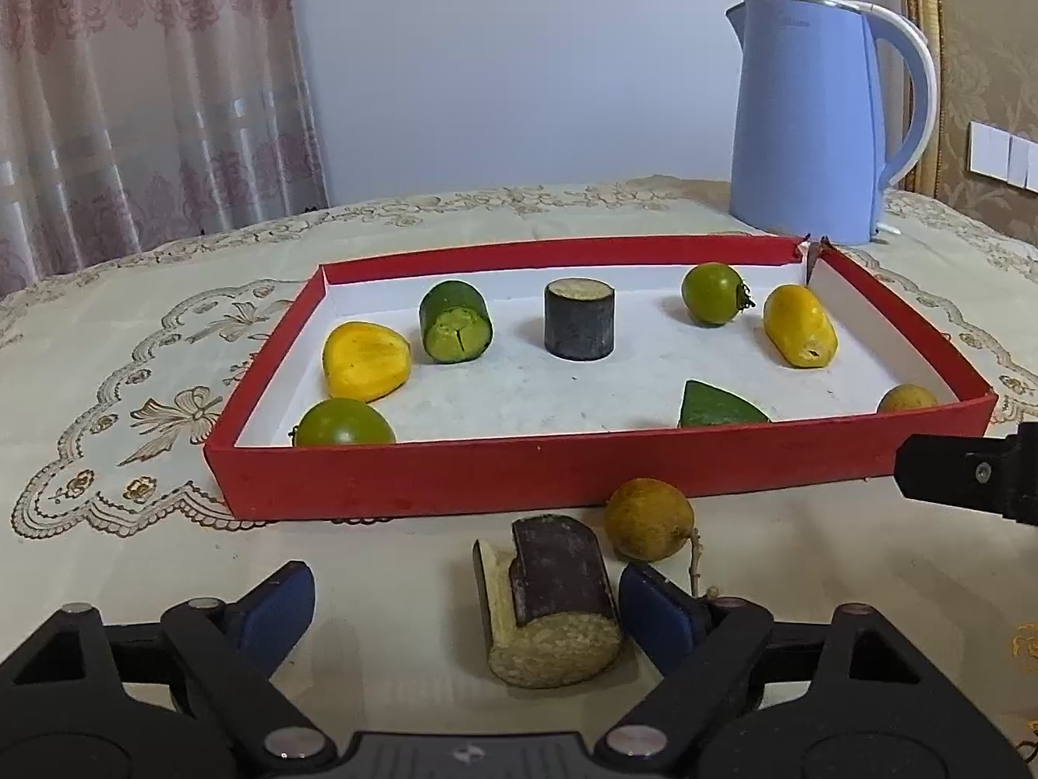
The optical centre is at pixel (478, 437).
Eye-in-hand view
[request] in camera coordinates (x right, y down, z forward), what is the position of the dark cylinder? use mm.
[reply] (51, -50, 260)
[request] The camera defines the axes x right, y down, z forward. What's the position of the blue kettle relative to it in mm?
[reply] (301, -264, 379)
